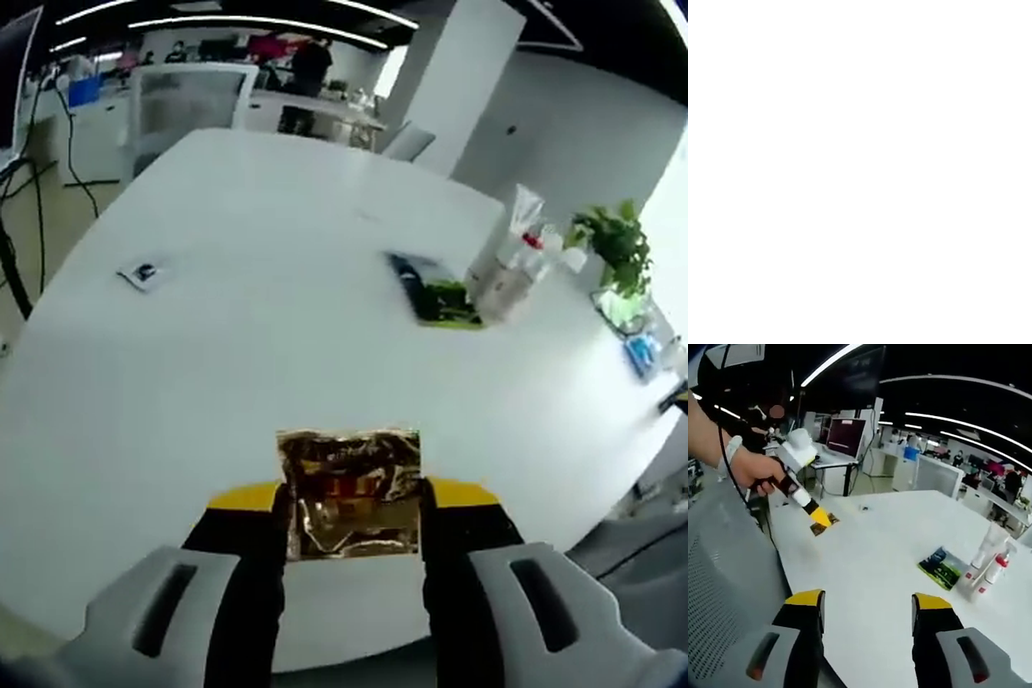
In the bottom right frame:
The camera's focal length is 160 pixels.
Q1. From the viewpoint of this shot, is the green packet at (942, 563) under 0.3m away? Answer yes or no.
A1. No.

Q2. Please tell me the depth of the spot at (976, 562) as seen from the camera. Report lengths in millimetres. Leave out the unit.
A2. 274

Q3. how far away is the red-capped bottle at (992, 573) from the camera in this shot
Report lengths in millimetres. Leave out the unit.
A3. 233

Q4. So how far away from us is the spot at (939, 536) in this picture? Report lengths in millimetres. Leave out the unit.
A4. 526

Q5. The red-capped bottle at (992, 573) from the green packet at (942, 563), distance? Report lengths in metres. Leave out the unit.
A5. 0.166

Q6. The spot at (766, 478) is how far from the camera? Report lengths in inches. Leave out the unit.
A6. 9.7

